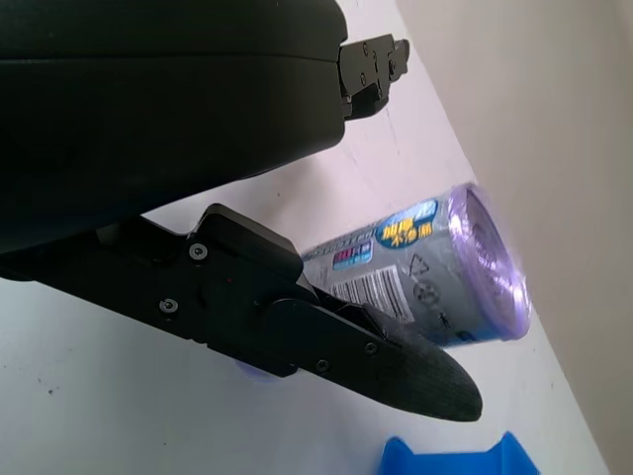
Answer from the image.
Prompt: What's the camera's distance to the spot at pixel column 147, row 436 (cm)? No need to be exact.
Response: 14 cm

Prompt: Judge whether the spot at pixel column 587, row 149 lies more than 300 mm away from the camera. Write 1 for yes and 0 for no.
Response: 1

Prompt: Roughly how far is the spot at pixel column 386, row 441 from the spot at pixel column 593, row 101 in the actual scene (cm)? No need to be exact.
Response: 51 cm

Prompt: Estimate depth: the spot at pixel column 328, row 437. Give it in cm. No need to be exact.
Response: 20 cm

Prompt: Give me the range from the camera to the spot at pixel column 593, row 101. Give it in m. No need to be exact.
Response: 0.50 m

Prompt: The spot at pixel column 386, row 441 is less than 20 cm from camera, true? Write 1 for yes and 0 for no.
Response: 0

